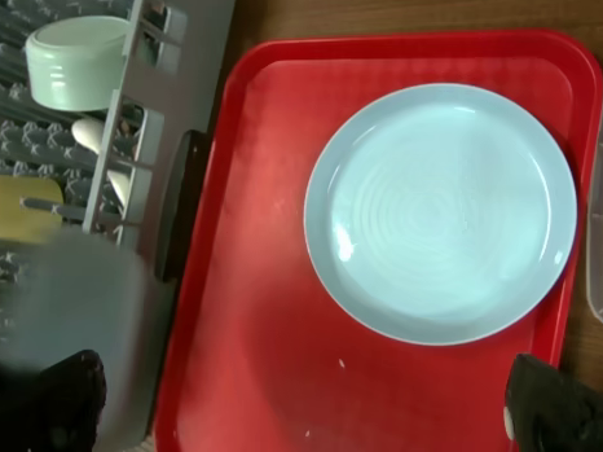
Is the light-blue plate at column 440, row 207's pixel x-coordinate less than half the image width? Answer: no
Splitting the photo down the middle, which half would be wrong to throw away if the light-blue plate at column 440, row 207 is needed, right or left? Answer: right
